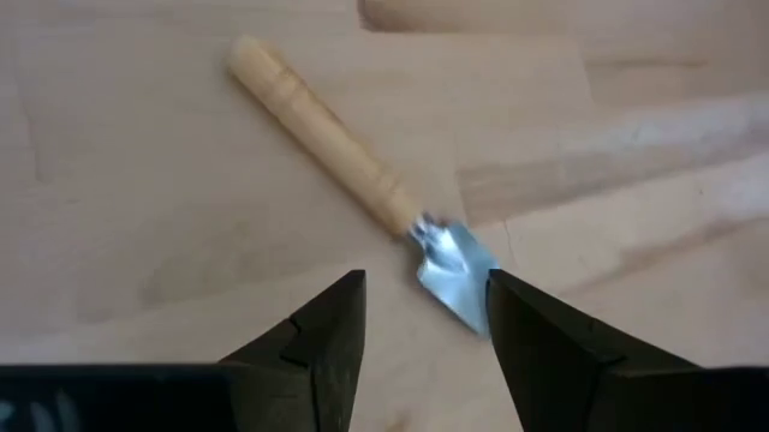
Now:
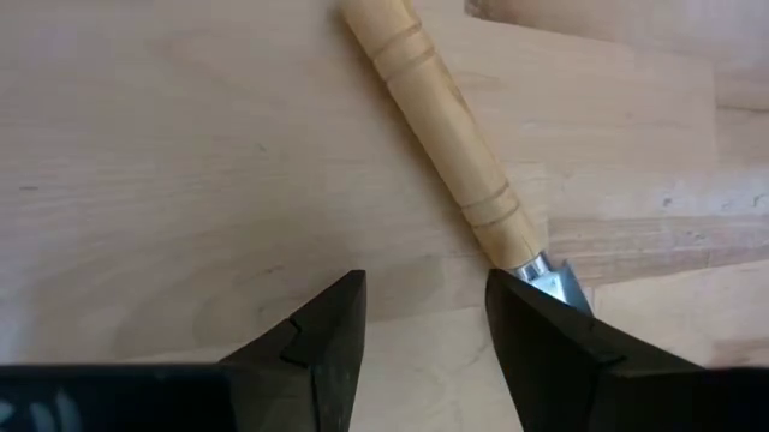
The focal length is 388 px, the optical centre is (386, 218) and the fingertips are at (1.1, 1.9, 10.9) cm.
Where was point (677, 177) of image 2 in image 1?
[561, 127]
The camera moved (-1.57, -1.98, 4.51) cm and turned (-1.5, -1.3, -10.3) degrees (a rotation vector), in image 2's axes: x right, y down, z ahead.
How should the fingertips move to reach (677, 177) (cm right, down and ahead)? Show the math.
Same point in image 1: (561, 127)
Lens distortion: small
Corrected for the turn = (561, 127) rotated by (1.5, 1.3, 10.3) degrees = (587, 149)
Parallax in x = 587 - 677 = -90 px
Pixels from centre = 587 - 386 = 201 px
Depth = (focal length · move right - pixels from centre · move ahead) / parallax = (388 · (-1.57) - 201 · 4.51) / (-90) = (-609.16 - 906.51) / (-90) = -1515.67 / (-90) = 16.8 cm
Right of the camera = (x - centre x) · depth / focal length = (677 - 386) · 16.8 / 388 = 12.6 cm
Down from the camera = (y - centre y) · depth / focal length = (177 - 218) · 16.8 / 388 = -1.8 cm
Offset = (right, down, depth) - fingertips = (12.6, -1.8, 16.8) - (1.1, 1.9, 10.9) = (11.5, -3.7, 5.9) cm
Between the fingers? no
